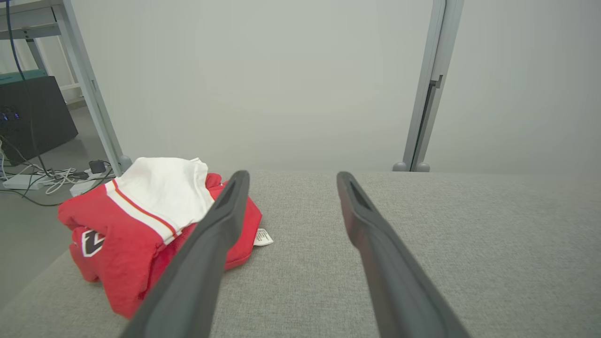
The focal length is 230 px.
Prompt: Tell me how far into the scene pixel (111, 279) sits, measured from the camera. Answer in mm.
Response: 176 millimeters.

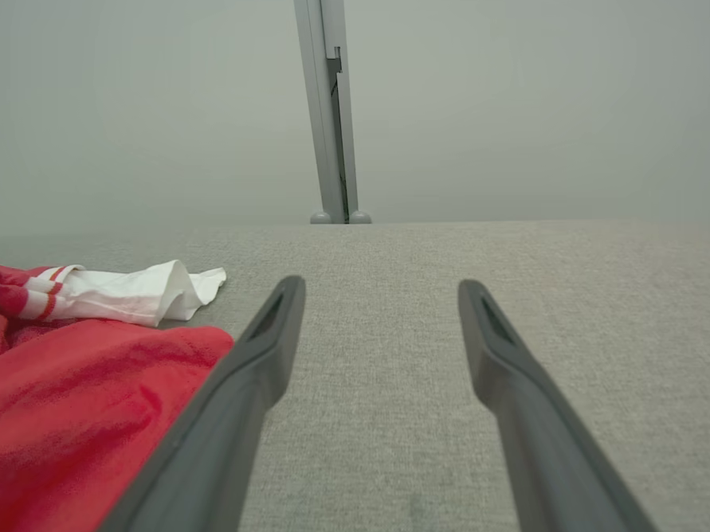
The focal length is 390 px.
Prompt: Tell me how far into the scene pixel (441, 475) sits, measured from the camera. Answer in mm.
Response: 162 millimeters.

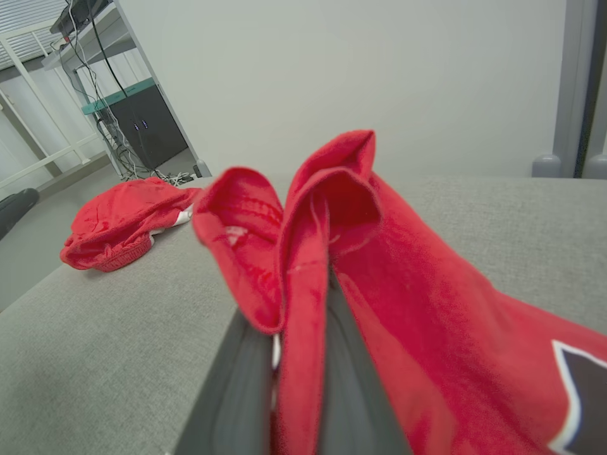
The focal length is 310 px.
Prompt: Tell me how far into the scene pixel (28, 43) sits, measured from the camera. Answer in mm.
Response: 2151 millimeters.

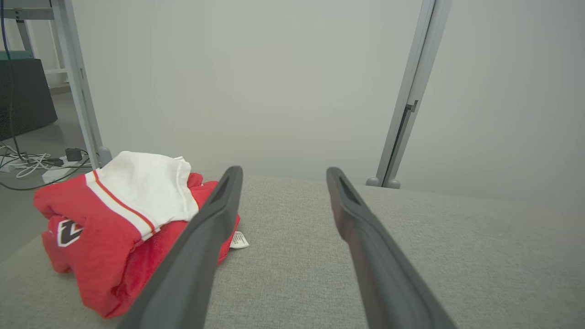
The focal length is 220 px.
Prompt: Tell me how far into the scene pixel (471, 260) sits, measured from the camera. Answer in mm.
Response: 278 millimeters.

